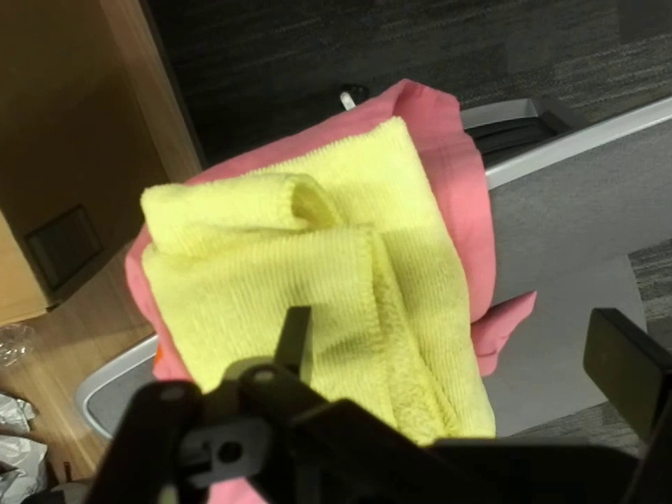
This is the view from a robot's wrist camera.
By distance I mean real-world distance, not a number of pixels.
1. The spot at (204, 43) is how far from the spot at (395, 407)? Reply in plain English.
The actual distance between the spot at (395, 407) and the spot at (204, 43) is close to 118.7 centimetres.
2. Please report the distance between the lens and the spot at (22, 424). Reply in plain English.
The distance between the lens and the spot at (22, 424) is 65.9 centimetres.
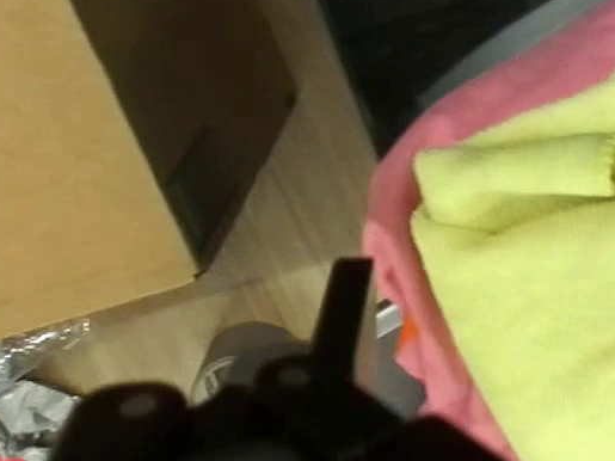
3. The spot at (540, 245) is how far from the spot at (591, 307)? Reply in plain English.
The actual distance between the spot at (591, 307) and the spot at (540, 245) is close to 2.4 centimetres.
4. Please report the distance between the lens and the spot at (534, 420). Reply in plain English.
The distance between the lens and the spot at (534, 420) is 25.8 centimetres.
